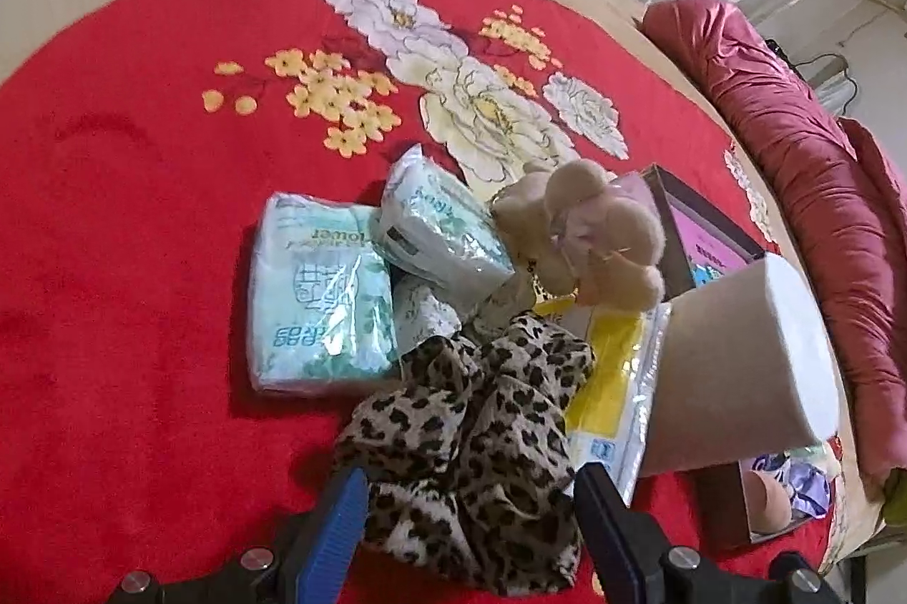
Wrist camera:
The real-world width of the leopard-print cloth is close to 3 inches.
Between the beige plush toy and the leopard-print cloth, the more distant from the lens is the beige plush toy.
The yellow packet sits 6 inches from the camera.
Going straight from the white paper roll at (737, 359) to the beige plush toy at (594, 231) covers 3 inches.
